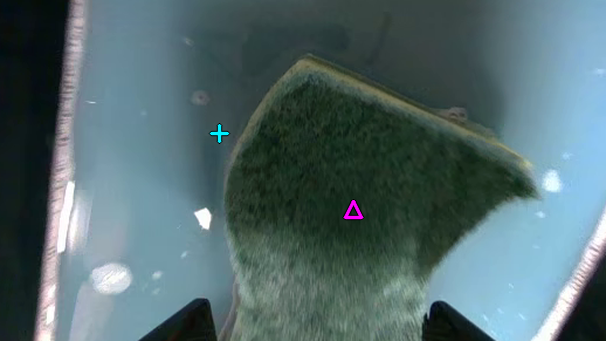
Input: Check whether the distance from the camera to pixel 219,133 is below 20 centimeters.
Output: yes
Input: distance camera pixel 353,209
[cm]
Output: 9.5 centimeters
